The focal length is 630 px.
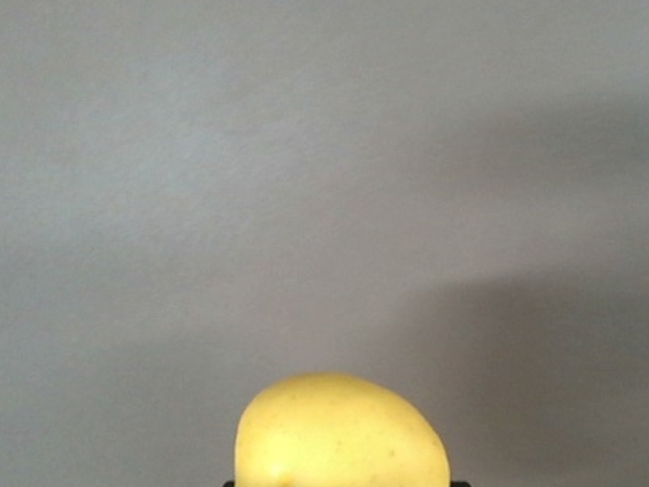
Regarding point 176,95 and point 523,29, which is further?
point 176,95

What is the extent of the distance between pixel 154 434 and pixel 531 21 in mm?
249

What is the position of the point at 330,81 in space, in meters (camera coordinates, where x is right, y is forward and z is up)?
(0.003, 0.266, 0.066)

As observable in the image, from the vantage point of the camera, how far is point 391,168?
0.266 metres

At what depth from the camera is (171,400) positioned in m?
0.299

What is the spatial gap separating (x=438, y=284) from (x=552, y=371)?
0.209ft

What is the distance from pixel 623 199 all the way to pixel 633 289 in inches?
1.52

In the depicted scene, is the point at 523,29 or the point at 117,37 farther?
the point at 117,37

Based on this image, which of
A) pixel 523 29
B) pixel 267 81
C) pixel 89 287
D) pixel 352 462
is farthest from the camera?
pixel 89 287

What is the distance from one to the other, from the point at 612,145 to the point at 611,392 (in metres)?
0.106

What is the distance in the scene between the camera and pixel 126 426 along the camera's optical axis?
30.5cm

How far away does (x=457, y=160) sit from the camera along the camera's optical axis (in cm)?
26.0

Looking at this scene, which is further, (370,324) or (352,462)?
(370,324)

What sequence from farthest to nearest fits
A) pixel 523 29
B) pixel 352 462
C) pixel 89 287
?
pixel 89 287 → pixel 523 29 → pixel 352 462

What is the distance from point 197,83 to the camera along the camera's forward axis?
0.277 metres

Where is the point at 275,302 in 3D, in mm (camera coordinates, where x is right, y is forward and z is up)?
(-22, 283, -27)

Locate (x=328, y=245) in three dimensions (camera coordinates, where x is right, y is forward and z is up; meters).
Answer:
(0.002, 0.275, -0.001)

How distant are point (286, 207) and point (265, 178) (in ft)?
0.050

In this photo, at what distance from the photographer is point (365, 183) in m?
0.269

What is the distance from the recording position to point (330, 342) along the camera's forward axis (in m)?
0.281

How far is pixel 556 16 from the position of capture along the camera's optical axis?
246mm

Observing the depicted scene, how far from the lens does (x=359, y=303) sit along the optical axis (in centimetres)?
27.6
